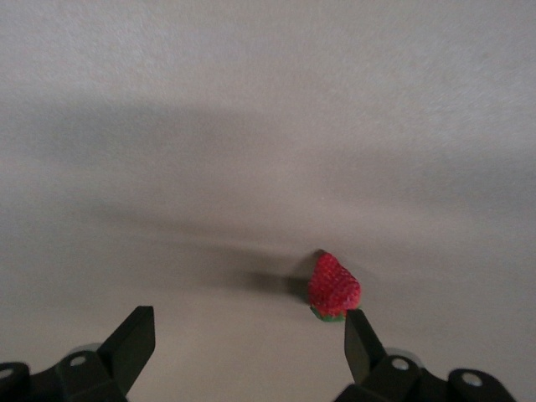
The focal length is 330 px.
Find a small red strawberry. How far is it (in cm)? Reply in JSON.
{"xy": [333, 291], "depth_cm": 18.1}
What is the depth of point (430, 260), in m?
0.193
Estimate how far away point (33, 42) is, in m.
0.173
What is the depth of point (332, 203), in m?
0.187
